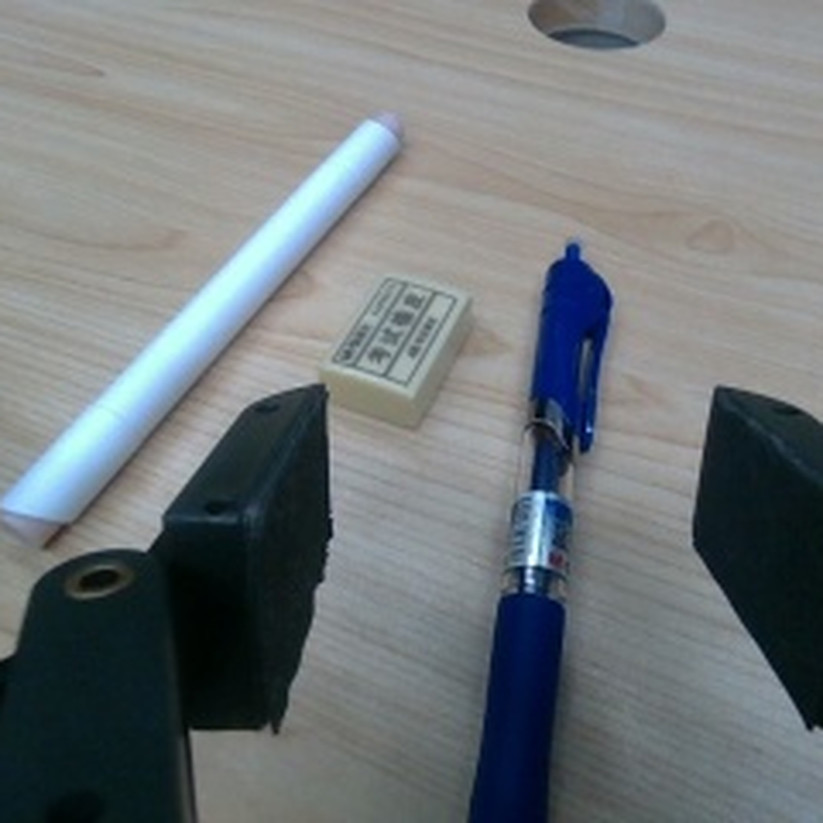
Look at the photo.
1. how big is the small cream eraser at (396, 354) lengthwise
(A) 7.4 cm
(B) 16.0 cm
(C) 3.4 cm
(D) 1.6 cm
C
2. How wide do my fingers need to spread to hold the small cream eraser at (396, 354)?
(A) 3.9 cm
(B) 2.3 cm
B
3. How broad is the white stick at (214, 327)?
1.2 cm
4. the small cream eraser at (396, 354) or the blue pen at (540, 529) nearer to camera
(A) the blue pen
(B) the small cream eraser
A
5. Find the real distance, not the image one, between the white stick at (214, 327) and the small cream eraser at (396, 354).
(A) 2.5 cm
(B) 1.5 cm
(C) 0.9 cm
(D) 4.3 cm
D
